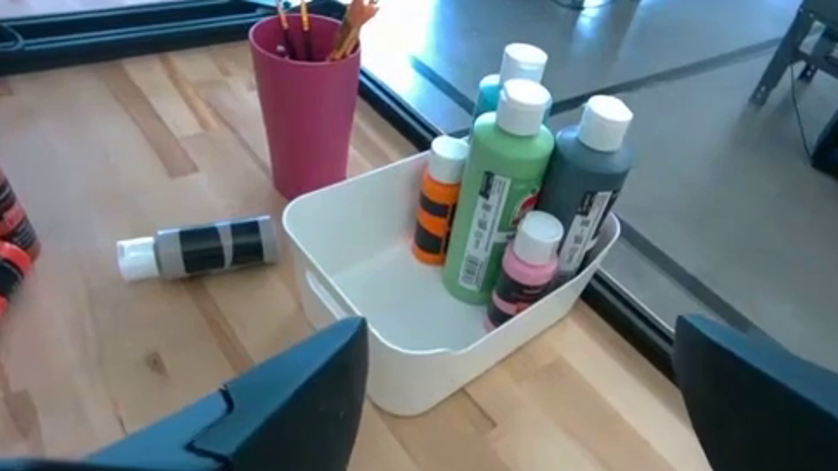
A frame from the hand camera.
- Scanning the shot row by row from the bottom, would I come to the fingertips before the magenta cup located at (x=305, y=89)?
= yes
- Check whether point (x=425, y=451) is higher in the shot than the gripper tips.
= no
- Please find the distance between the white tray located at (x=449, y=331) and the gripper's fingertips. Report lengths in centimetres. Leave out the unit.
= 28.9
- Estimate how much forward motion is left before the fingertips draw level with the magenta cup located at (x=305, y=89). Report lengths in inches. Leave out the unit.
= 12.0
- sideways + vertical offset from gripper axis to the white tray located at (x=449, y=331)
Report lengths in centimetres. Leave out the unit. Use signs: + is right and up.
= [-3.3, -13.7]
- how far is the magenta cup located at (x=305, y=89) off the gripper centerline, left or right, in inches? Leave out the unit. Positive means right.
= -5.2
